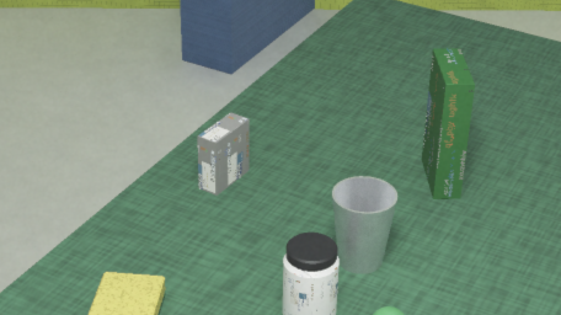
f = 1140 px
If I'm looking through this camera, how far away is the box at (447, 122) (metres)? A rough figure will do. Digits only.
1.5
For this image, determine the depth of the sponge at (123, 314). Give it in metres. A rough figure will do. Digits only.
1.3
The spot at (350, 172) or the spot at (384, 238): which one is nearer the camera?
spot at (384, 238)
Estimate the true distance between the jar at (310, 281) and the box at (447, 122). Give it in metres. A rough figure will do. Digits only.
0.3
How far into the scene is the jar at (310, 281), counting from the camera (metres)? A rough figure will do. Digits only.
1.2
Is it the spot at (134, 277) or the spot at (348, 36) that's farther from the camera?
spot at (348, 36)
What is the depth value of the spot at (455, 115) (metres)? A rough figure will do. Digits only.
1.4
